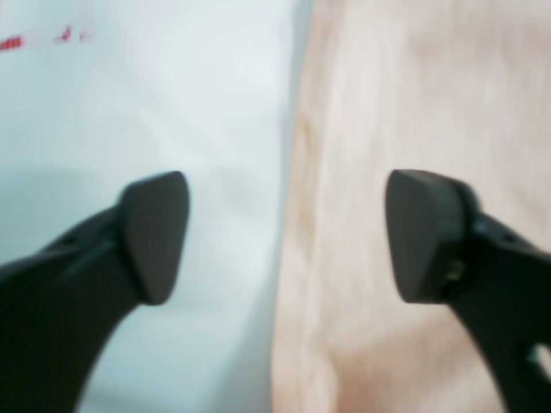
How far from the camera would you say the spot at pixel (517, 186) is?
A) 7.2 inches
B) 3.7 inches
A
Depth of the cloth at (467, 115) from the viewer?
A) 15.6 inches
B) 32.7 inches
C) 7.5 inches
C
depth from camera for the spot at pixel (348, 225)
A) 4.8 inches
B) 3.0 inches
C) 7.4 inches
C
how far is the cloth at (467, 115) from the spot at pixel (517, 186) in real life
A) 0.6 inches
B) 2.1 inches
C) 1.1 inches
B
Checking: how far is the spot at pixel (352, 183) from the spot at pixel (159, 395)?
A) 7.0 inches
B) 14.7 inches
A
